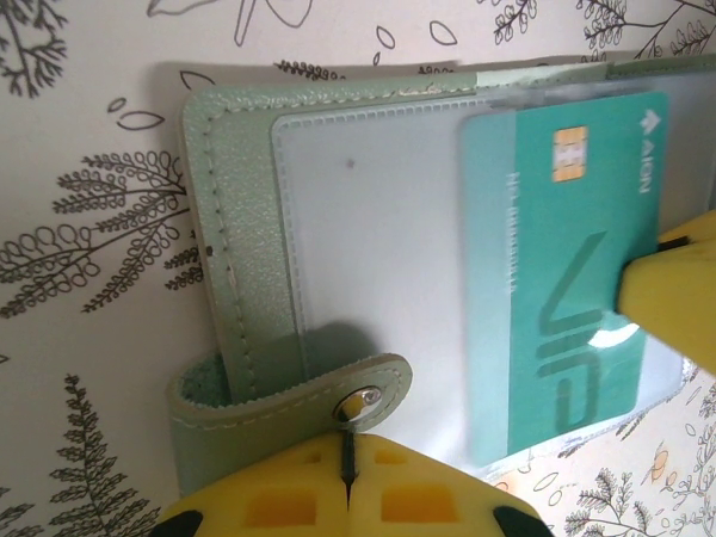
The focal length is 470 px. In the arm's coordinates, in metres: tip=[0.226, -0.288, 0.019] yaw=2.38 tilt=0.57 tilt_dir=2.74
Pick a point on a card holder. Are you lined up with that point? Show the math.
Card holder: pixel (226, 216)
Spot straight below the gripper: (341, 451)
Offset right in the picture ≈ -0.021 m
Offset up in the picture ≈ 0.049 m
Picture right, in the arm's axes = (cos(yaw), sin(yaw)) = (cos(2.38), sin(2.38)) = (-0.724, 0.690)
Picture up, in the arm's axes = (-sin(yaw), cos(yaw)) = (-0.690, -0.724)
Move = offset right * picture right + offset up * picture up = -0.021 * (-0.724, 0.690) + 0.049 * (-0.690, -0.724) = (-0.019, -0.050) m
Goal = tip + move = (0.226, -0.288) + (-0.019, -0.050) = (0.207, -0.338) m
Distance to move = sqrt((-0.019)^2 + (-0.050)^2) = 0.053 m
Lined up (within 0.02 m)? 0.053 >= 0.02, so no
